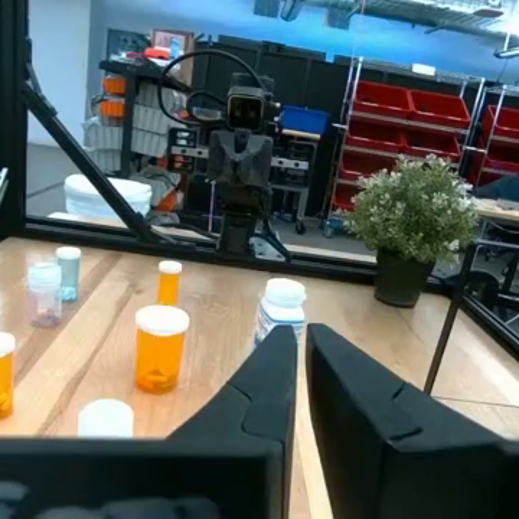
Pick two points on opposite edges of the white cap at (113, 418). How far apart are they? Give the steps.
Real span ≈ 3.1 cm
Opposite edges: (78, 418), (133, 418)
Apparent span = 133 - 78 = 55 px
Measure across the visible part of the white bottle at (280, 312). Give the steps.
Real span ≈ 4.5 cm
Opposite edges: (258, 312), (303, 312)
Apparent span = 303 - 258 = 45 px
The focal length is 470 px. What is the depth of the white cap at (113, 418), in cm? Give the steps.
Depth = focal length * real span / apparent span = 470 * 3.1 / 55 = 26.5 cm
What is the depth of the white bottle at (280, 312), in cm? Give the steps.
Depth = focal length * real span / apparent span = 470 * 4.5 / 45 = 47.0 cm
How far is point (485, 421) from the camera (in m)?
0.36
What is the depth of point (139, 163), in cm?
277.8
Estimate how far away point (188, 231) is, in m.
0.87
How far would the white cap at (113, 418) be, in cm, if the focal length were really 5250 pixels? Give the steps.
Depth = focal length * real span / apparent span = 5250 * 3.1 / 55 = 295.9 cm
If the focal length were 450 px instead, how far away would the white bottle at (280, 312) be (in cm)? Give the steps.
Depth = focal length * real span / apparent span = 450 * 4.5 / 45 = 45.0 cm
